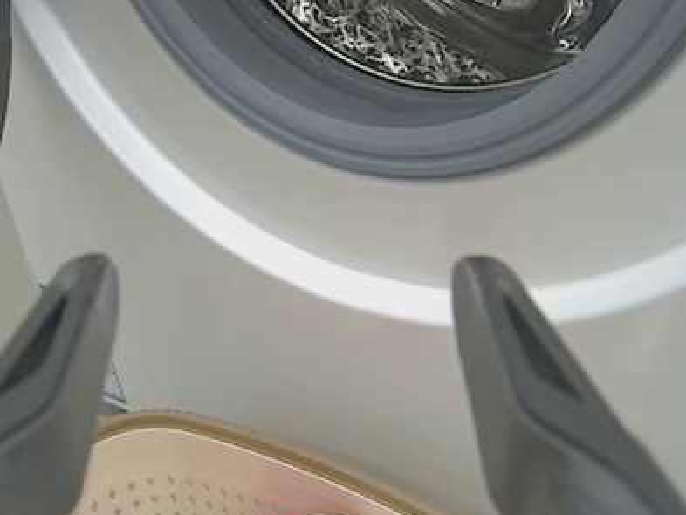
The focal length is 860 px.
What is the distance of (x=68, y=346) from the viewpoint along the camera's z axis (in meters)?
0.087

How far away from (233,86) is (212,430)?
0.202m

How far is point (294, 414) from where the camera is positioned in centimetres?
55.1

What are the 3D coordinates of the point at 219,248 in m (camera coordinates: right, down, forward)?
(-0.074, -0.005, 0.499)

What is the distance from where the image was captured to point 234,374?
558mm

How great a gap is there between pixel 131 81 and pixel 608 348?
0.295 meters

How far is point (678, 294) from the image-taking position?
379mm

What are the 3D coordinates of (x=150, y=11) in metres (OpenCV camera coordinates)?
(-0.104, -0.134, 0.455)

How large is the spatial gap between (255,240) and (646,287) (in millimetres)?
214

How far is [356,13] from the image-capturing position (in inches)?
28.01

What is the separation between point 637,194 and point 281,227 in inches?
7.60

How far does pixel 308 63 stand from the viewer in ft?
1.632

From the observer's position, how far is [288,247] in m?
0.493

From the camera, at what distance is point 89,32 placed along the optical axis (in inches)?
19.04

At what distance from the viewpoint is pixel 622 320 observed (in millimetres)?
399

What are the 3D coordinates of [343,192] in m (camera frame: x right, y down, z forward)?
(-0.001, -0.035, 0.459)
